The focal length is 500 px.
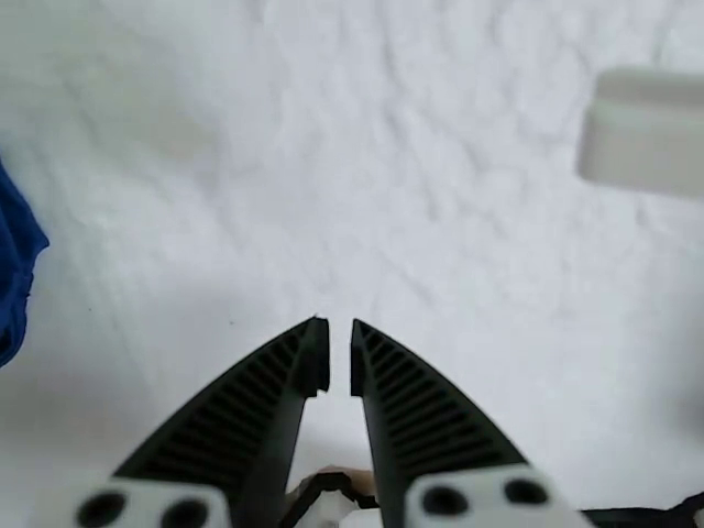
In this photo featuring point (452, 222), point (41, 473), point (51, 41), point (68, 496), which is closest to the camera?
point (68, 496)

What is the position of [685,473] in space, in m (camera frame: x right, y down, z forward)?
(0.175, 0.109, 0.259)

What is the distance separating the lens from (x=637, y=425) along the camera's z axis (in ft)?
0.778

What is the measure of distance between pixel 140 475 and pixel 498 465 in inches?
2.31

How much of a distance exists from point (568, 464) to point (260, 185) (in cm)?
20.7

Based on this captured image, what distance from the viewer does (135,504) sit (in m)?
0.072

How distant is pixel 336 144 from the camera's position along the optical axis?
0.160 m

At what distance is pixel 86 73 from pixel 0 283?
0.076 metres

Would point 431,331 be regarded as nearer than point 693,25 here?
No

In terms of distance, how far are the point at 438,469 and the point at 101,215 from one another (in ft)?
0.474

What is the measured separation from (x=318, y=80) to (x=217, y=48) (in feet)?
0.099

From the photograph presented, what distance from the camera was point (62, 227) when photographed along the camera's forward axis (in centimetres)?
17.5

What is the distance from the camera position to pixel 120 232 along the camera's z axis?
177mm

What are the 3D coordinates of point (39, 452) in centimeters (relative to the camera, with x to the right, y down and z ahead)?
(-15.2, 9.1, 24.2)

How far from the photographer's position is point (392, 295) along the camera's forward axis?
0.194 m

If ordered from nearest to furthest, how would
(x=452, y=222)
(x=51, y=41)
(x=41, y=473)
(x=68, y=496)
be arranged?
(x=68, y=496) < (x=51, y=41) < (x=452, y=222) < (x=41, y=473)

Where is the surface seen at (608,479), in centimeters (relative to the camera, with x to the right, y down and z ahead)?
(13.4, 11.2, 25.9)

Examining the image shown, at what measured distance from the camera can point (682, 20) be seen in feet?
0.466

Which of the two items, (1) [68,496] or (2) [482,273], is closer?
(1) [68,496]

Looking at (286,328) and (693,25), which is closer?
(693,25)

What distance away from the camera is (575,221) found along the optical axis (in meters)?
0.177

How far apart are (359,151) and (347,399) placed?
11.7 centimetres

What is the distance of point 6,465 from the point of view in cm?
24.8
